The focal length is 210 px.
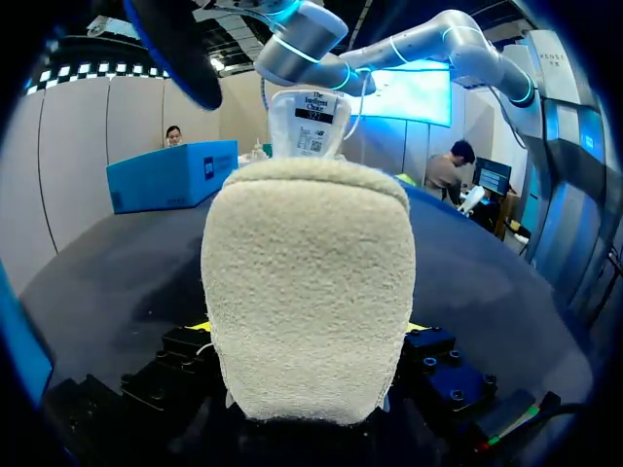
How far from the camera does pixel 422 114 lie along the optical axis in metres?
1.374

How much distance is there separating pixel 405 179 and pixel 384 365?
201.2 cm

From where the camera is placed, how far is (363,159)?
2080 millimetres

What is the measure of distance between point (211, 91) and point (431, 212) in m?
0.457

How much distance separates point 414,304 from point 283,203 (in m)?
0.174

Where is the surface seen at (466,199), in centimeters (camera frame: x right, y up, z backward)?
(87.6, 21.5, -89.0)

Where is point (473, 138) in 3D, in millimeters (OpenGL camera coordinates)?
(2045, 1247, -1727)

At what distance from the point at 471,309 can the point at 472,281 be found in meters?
0.056

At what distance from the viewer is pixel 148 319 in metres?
0.130

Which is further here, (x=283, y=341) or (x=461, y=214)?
(x=461, y=214)

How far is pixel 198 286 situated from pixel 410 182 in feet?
6.492

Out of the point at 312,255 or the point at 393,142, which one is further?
the point at 393,142

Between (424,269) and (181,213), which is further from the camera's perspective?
(181,213)

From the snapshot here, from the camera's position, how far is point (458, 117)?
167.5 centimetres

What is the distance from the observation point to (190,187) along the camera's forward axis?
0.376m

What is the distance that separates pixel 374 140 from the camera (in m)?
1.975

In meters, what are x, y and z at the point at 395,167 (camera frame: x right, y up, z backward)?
(0.948, 0.780, -2.039)

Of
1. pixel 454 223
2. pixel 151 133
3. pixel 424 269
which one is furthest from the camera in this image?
pixel 151 133

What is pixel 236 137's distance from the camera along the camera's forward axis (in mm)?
2280

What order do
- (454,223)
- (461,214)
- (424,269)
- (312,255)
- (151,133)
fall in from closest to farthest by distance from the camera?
(312,255)
(424,269)
(454,223)
(461,214)
(151,133)

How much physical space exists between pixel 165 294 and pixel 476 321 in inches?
11.86

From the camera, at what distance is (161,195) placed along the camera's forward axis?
1.224 feet

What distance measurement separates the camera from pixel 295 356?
0.148ft
